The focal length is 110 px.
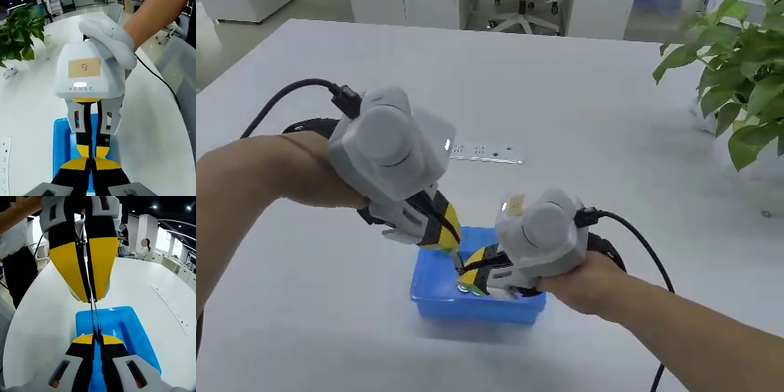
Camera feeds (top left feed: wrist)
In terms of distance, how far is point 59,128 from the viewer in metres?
0.247

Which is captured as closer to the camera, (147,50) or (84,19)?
(84,19)

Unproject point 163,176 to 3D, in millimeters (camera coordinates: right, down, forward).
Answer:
(165, 182, 180)

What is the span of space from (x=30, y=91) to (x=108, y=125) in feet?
1.279

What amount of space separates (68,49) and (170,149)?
303mm

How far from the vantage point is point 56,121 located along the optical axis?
0.244 m

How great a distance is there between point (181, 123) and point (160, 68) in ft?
0.786

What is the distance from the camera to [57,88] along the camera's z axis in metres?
0.086

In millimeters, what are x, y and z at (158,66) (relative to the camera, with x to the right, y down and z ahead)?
(250, -132, 397)

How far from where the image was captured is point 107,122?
15.7cm

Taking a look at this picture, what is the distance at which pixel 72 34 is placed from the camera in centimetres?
71.3

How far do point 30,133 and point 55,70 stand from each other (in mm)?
289

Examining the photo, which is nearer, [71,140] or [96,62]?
[96,62]

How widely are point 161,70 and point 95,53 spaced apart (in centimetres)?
41.1

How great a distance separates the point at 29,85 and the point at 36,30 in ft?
0.851

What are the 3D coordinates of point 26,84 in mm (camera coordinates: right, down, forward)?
(-333, -72, 436)

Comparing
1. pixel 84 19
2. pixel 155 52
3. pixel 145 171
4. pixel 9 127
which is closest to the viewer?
pixel 145 171

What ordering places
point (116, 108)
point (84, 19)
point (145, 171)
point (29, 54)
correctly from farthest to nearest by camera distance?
1. point (84, 19)
2. point (29, 54)
3. point (145, 171)
4. point (116, 108)

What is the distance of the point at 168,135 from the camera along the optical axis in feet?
0.789

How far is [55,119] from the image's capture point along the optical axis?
1.013 ft

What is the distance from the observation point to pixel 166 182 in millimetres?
168

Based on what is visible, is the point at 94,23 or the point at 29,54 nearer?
the point at 94,23

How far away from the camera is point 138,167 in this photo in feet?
0.680
